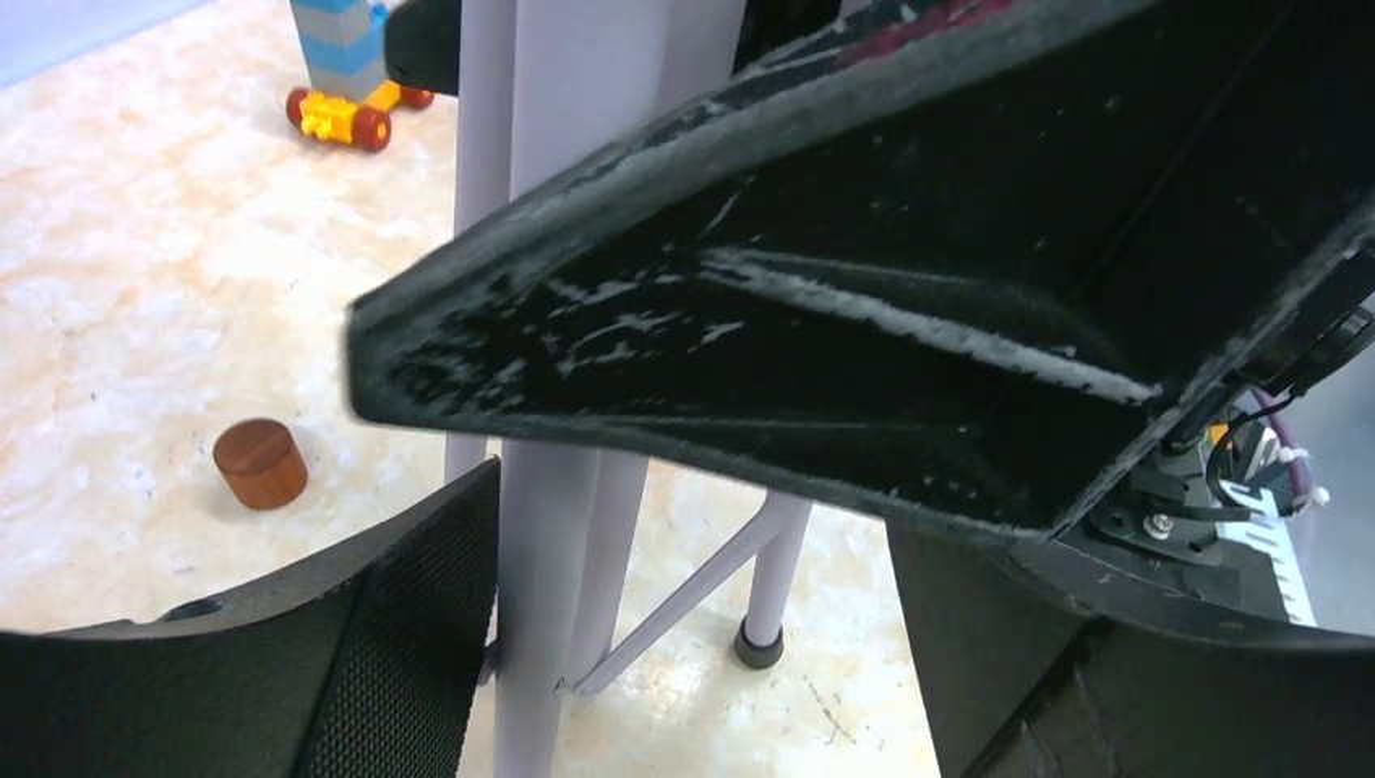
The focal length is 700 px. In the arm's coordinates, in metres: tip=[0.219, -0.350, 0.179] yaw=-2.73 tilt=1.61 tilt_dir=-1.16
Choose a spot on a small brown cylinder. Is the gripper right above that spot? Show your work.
Small brown cylinder: at (260, 462)
Going straight down, the gripper lands at: (640, 724)
Gap right in the picture ≈ -0.163 m
Gap up in the picture ≈ 0.083 m
Picture right, in the arm's axes = (cos(yaw), sin(yaw)) = (cos(-2.73), sin(-2.73)) = (-0.916, -0.400)
Picture up, in the arm's axes = (-sin(yaw), cos(yaw)) = (0.400, -0.916)
Move = gap right · picture right + gap up · picture up = -0.163 · (-0.916, -0.400) + 0.083 · (0.400, -0.916) = (0.183, -0.011) m
New position = tip + move = (0.219, -0.350) + (0.183, -0.011) = (0.402, -0.361) m
Length of the move = √(0.183² + (-0.011)²) = 0.183 m
Lined up (within 0.02 m)? 0.183 ≥ 0.02, so no
